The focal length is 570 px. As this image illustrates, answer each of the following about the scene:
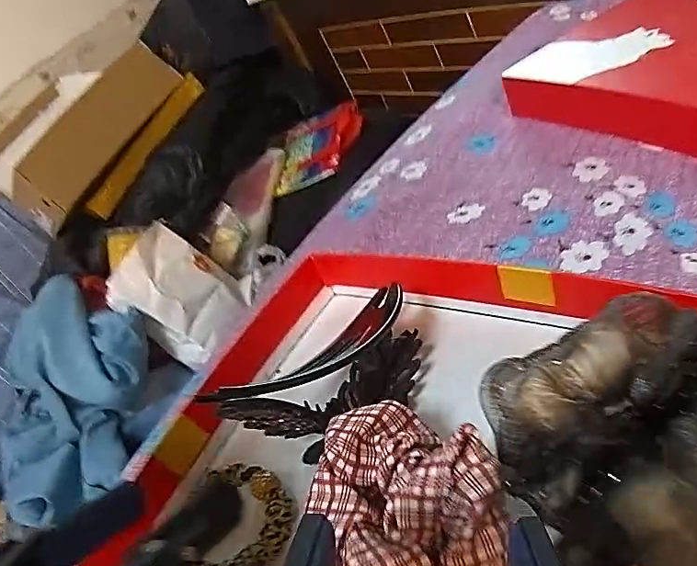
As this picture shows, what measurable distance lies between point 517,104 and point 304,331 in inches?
9.01

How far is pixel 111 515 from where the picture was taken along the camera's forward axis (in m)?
0.214

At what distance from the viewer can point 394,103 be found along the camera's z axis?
42.78 inches

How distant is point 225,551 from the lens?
8.33 inches

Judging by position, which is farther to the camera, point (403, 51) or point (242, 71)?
point (242, 71)

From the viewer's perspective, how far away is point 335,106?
1160mm

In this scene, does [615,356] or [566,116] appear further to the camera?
[566,116]

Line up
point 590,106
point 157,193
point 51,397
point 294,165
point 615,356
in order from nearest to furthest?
1. point 615,356
2. point 590,106
3. point 51,397
4. point 157,193
5. point 294,165

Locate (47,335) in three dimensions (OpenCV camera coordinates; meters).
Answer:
(-0.502, 0.066, 0.842)

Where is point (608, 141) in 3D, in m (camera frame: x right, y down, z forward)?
(0.162, -0.097, 0.329)

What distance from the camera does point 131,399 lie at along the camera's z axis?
30.30 inches

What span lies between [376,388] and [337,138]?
823 millimetres

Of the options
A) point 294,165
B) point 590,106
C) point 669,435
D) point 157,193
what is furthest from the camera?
point 294,165

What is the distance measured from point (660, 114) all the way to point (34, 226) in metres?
1.140

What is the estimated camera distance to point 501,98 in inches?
16.72

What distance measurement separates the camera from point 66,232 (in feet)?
3.200

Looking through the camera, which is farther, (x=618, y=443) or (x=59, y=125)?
(x=59, y=125)

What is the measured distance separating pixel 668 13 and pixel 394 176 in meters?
0.276

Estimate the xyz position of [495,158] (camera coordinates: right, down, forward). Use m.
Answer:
(0.095, -0.085, 0.363)

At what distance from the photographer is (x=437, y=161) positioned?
0.386 meters

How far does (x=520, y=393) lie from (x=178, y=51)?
3.973 feet

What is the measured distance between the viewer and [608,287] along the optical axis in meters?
0.206

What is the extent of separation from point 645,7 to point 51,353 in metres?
0.903
